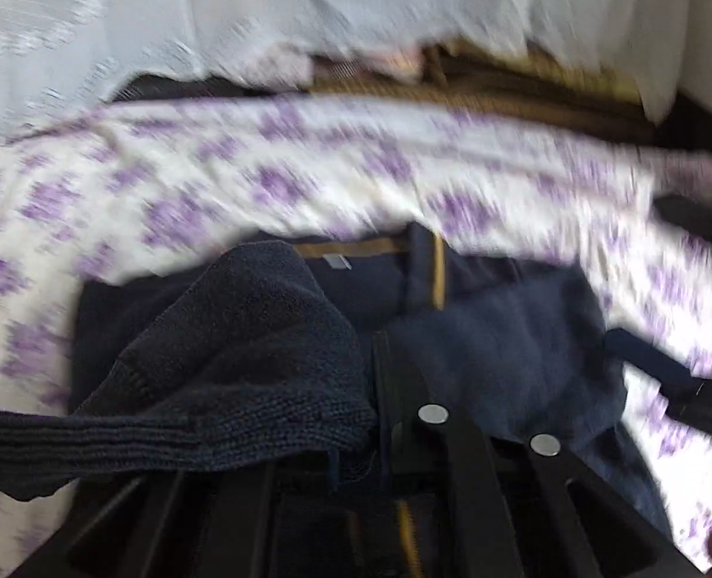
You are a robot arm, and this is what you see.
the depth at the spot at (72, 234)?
10.0 inches

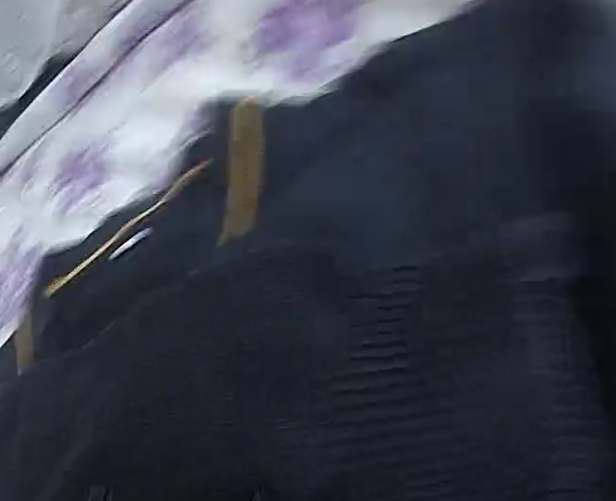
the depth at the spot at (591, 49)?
5.1 inches

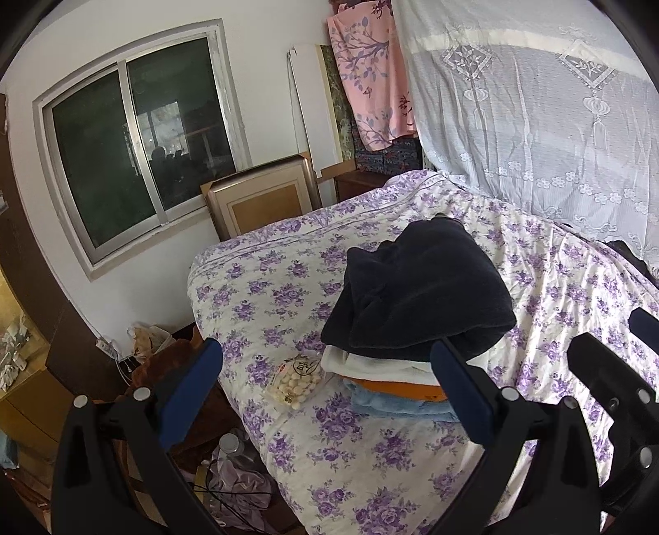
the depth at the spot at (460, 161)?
32.7 inches

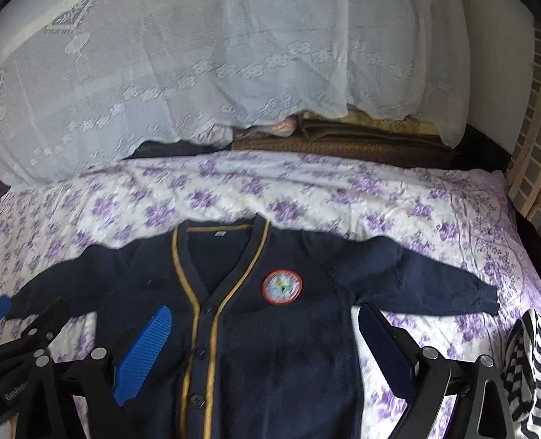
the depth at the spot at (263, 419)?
6.7 inches

